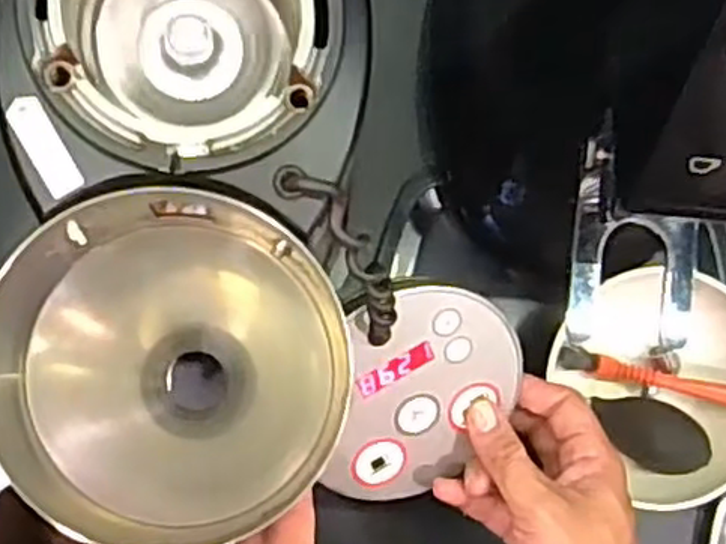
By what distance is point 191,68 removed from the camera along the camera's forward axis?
13.68 inches

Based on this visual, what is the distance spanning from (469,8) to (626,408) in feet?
0.843

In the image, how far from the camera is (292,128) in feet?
1.035

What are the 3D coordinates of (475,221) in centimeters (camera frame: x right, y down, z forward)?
(7.1, -3.0, 58.9)

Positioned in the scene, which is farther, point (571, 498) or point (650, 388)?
point (650, 388)

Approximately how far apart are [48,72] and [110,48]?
0.032m

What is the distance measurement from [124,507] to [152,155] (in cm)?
18.7

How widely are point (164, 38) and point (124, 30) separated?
14mm

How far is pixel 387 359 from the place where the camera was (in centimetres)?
44.0

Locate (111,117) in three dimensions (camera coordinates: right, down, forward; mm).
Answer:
(-81, -49, 312)

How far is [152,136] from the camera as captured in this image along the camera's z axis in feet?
1.020

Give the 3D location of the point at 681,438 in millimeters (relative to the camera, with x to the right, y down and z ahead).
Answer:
(200, 104, 569)

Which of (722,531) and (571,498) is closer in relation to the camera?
(571,498)

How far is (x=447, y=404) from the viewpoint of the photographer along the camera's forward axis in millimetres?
465

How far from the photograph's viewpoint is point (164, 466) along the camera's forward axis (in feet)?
1.414

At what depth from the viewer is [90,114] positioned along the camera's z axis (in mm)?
311

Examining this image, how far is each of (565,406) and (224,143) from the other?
0.829 ft

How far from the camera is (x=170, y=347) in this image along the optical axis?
1.430 ft

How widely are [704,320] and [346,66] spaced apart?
0.347 m

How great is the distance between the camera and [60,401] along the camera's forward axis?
1.356 feet
